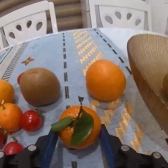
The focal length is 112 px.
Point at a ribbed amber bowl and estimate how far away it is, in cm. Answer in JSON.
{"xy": [149, 66], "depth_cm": 17.4}
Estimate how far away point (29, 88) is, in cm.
13.3
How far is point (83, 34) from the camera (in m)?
0.347
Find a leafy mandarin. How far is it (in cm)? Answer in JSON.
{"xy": [79, 127], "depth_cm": 10.0}
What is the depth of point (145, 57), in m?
0.170
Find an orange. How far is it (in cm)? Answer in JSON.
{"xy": [105, 80], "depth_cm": 12.7}
